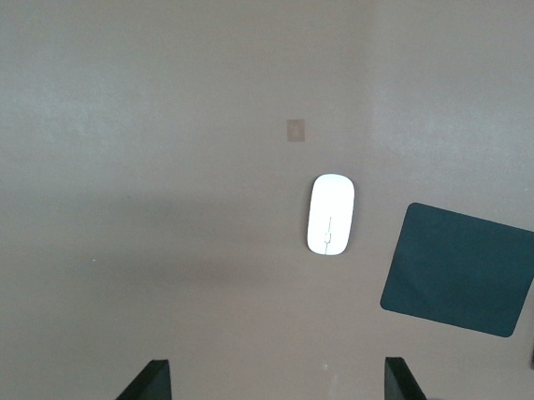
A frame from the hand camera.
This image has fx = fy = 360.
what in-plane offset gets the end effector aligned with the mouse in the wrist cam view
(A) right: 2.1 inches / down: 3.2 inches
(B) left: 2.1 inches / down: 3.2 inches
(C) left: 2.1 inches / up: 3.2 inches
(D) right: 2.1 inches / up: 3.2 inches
(D)
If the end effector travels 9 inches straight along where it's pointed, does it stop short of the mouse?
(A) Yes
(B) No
(A)
